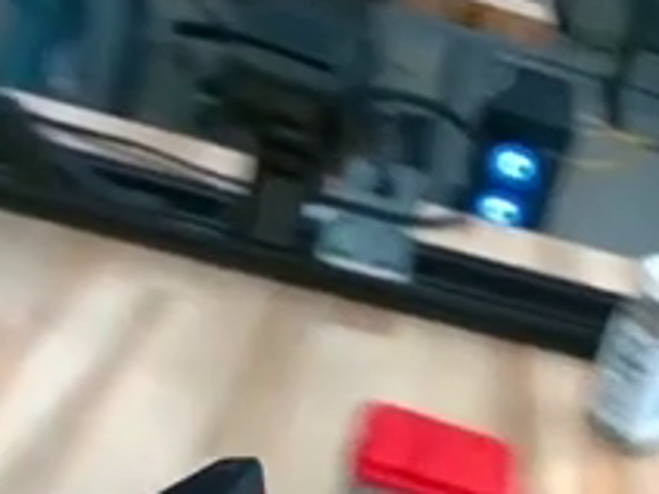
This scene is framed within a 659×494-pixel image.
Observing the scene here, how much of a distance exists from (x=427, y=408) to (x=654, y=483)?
0.133 meters

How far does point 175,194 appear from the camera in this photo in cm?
69.8

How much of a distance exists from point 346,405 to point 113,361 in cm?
12.1

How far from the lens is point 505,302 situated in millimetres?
664

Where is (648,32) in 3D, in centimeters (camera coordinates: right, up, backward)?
(146.8, 99.3, -460.1)

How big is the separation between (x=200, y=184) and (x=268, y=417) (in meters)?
0.237

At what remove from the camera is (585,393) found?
60.8 cm

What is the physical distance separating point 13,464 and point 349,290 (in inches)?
9.92

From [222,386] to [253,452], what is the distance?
0.055m

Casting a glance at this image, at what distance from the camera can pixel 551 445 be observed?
1.801 ft

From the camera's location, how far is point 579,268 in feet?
2.472

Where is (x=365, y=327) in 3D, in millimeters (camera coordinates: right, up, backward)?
(23, -50, -627)

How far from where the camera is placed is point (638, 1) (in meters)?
4.575

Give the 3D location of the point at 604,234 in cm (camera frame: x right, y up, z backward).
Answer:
(84.8, 4.2, -306.1)

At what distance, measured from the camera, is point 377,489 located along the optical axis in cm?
37.7

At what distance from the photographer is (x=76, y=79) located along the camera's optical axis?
1803 mm

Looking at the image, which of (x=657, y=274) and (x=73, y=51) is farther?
(x=73, y=51)

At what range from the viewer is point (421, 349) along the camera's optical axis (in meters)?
0.617

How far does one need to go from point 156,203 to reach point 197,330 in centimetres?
11.7
